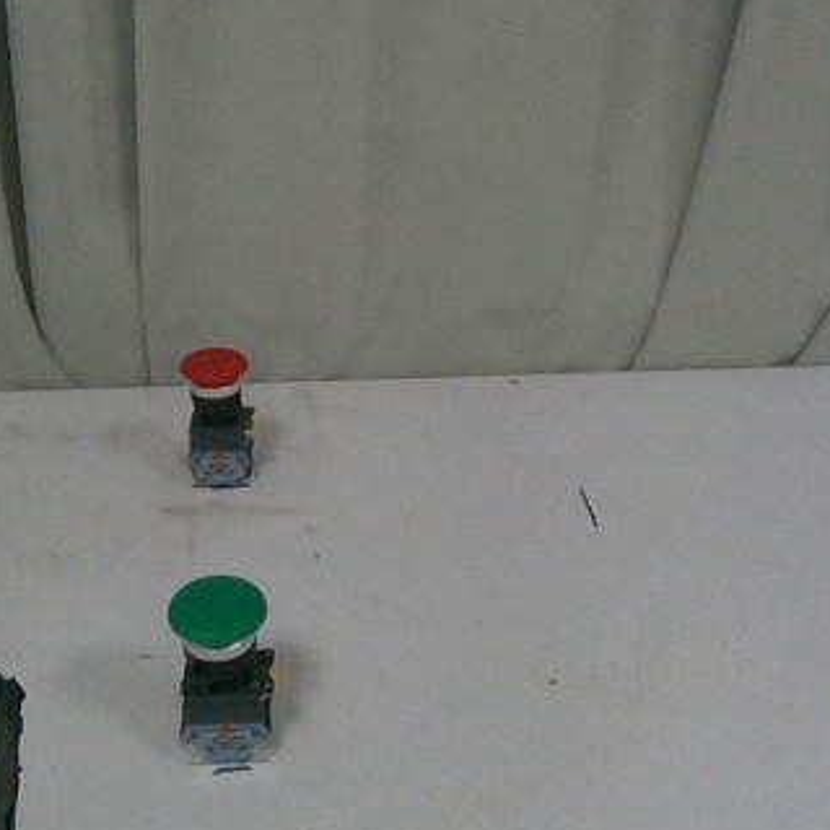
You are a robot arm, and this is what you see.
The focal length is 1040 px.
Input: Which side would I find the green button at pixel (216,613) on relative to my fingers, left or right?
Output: Left, as far as I can tell.
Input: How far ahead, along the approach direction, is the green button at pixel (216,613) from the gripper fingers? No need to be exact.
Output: 24 cm.
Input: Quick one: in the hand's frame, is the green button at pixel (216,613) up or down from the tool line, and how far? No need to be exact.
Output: It's 19 cm down in the gripper's frame.
